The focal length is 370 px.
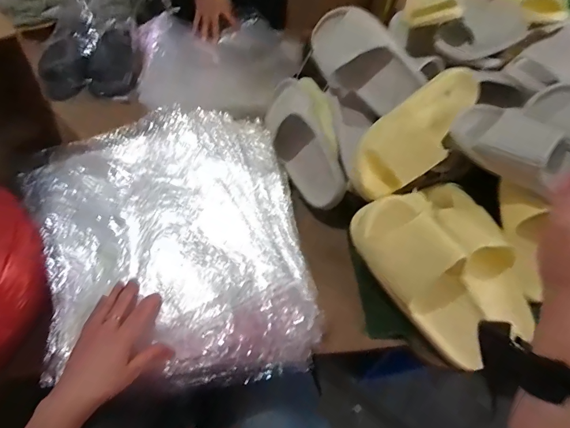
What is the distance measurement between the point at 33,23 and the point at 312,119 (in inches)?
33.18

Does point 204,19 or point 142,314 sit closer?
point 142,314

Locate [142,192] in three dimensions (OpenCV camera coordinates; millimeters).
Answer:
(-245, -36, 621)

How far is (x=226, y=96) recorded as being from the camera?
0.908m

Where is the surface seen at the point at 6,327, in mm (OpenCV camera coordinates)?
(-366, 149, 466)

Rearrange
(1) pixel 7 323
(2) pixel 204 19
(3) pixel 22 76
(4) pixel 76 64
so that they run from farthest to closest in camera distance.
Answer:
1. (2) pixel 204 19
2. (4) pixel 76 64
3. (3) pixel 22 76
4. (1) pixel 7 323

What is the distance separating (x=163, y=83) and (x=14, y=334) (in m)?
0.587

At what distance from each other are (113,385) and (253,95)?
0.724 meters

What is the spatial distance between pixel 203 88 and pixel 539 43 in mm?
695

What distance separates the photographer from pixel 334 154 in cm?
66.8

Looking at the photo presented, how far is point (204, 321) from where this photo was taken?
509mm

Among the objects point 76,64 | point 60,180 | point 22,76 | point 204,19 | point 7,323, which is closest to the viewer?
point 7,323

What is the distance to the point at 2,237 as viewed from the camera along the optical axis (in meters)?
0.462

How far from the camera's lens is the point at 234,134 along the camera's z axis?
0.673 meters

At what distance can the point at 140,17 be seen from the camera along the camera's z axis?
1.155 metres

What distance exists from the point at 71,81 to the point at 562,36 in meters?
1.005

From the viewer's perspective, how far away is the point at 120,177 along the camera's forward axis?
2.059 feet

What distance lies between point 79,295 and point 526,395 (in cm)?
54.5

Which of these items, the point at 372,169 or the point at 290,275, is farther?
the point at 372,169

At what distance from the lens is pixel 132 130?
67.2 cm

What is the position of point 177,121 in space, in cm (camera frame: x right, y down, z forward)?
(-20.1, -17.1, 67.7)

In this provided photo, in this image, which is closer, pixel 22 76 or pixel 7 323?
pixel 7 323

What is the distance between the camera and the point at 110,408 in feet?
1.751
